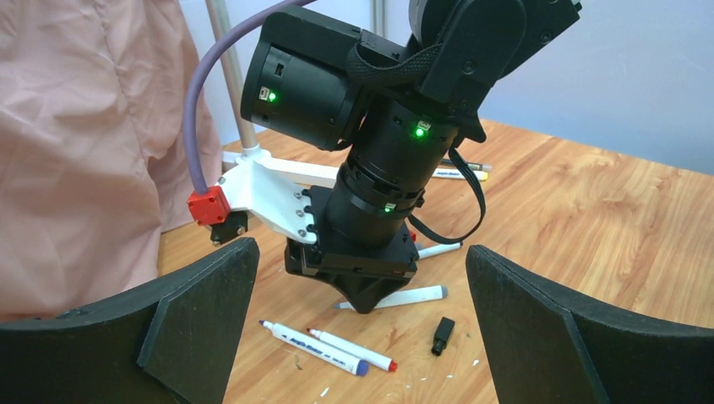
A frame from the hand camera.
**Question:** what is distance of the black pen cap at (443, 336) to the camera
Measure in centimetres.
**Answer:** 31 centimetres

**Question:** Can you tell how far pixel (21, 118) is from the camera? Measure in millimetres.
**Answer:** 261 millimetres

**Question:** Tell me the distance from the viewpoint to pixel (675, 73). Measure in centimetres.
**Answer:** 55 centimetres

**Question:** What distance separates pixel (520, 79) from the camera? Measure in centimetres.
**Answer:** 71 centimetres

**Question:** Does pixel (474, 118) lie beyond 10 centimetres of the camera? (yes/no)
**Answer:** yes

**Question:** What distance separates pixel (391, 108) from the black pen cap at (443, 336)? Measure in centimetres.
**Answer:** 20 centimetres

